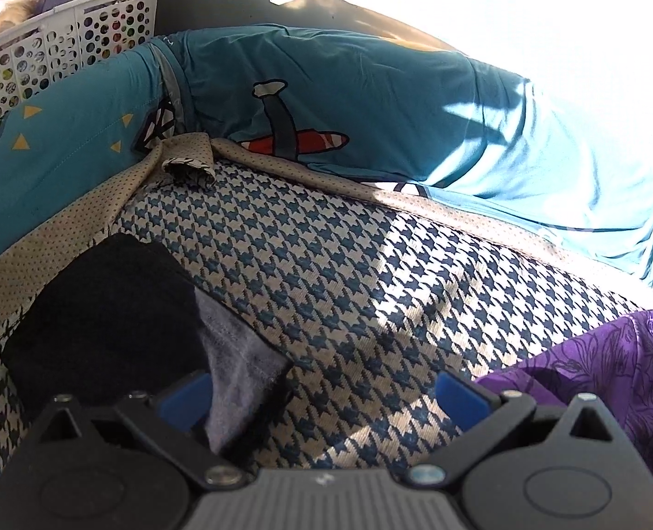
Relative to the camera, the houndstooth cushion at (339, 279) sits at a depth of 0.309 metres.
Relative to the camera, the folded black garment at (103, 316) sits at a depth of 0.218 metres.
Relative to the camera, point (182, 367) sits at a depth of 0.209 metres.
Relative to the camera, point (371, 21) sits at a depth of 0.384 metres.
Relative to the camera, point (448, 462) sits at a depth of 0.062 metres.
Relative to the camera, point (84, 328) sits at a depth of 0.212 metres.
